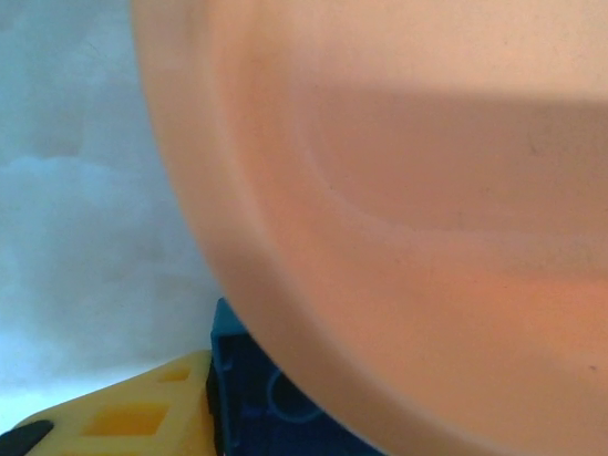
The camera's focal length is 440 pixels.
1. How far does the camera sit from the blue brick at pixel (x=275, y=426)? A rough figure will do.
Its depth is about 78 millimetres.
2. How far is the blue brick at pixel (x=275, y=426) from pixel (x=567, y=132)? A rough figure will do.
Approximately 94 millimetres.
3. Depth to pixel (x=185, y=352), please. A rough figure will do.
Somewhere near 104 millimetres.
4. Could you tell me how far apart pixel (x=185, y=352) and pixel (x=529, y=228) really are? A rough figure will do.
Just about 89 millimetres.
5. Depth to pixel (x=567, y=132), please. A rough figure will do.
Looks like 104 millimetres.
